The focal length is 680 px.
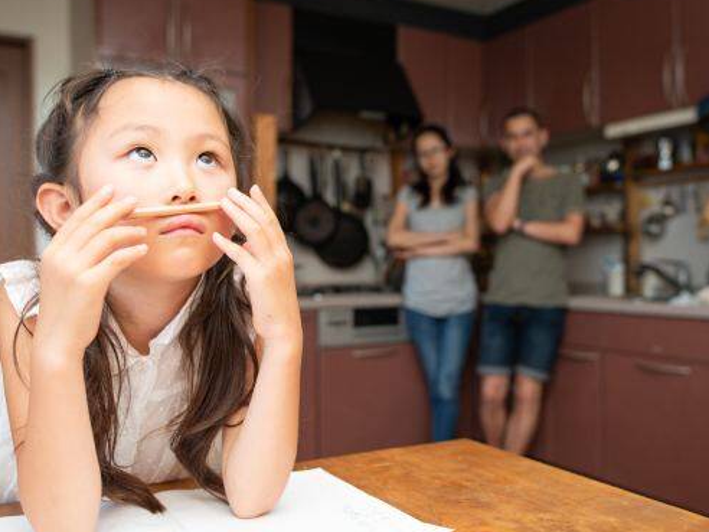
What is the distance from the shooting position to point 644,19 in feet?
10.9

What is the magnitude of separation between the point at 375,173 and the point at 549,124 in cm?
100

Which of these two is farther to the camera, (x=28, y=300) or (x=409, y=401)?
(x=409, y=401)

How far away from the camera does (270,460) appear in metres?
0.69

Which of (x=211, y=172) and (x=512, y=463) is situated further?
(x=512, y=463)

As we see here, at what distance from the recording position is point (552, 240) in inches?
119

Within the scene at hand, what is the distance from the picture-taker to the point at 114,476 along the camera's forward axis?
717 millimetres

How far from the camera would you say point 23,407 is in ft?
2.23

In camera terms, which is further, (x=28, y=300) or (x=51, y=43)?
(x=51, y=43)

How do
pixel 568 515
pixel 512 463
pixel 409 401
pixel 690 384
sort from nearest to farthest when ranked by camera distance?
pixel 568 515 → pixel 512 463 → pixel 690 384 → pixel 409 401

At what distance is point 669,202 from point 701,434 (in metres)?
1.27

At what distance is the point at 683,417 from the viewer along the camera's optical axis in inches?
110

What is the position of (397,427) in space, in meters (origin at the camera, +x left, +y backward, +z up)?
(-0.20, -3.36, -0.79)

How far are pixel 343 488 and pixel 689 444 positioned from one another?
2440 millimetres

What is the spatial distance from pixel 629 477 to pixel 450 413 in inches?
30.9

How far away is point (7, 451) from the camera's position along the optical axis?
86 centimetres

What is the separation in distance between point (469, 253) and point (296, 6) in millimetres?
1680

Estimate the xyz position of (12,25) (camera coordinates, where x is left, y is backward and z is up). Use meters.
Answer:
(1.57, -2.99, 1.10)

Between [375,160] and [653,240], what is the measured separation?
1552 millimetres

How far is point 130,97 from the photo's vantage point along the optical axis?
70cm

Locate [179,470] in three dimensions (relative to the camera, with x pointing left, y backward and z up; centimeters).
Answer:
(24, -90, -28)

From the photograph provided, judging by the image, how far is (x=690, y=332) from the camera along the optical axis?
2764 millimetres

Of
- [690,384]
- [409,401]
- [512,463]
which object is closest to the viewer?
[512,463]
